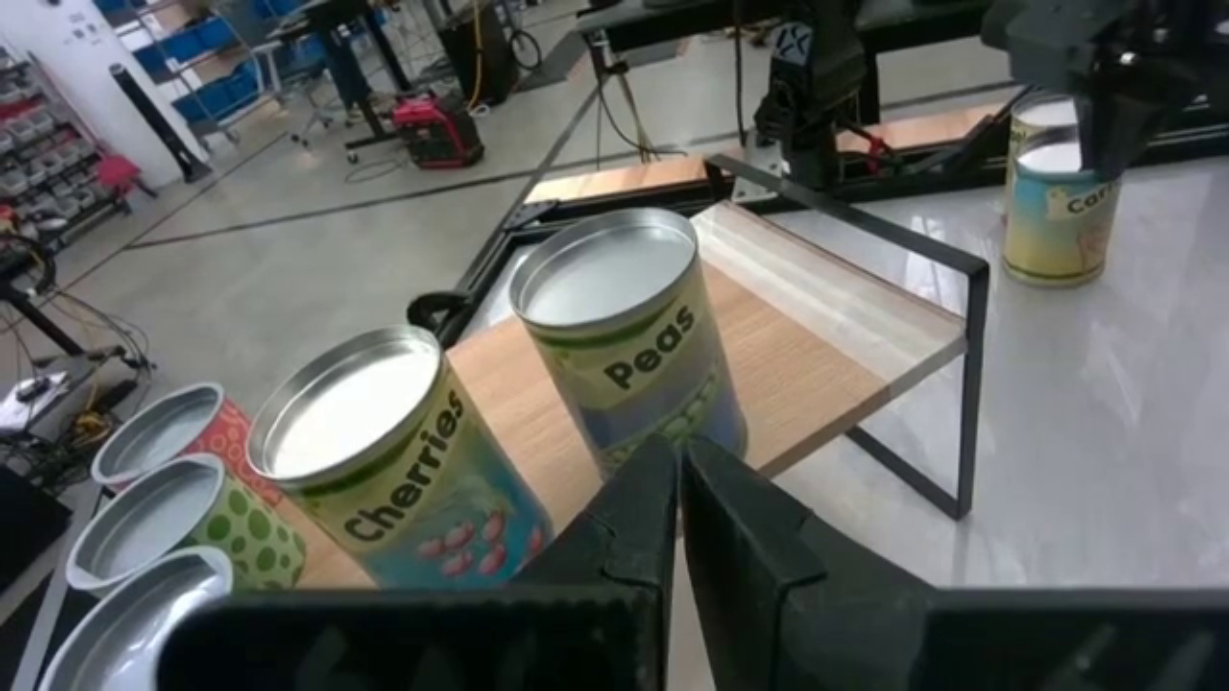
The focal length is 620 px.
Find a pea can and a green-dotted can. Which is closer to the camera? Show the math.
Pea can: pixel (1064, 202), depth ≈ 42.4 cm
Green-dotted can: pixel (189, 507), depth ≈ 25.8 cm
Compare the depths: 25.8 < 42.4
Closer to the camera: green-dotted can
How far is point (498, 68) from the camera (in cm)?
427.3
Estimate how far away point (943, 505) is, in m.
0.366
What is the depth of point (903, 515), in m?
0.373
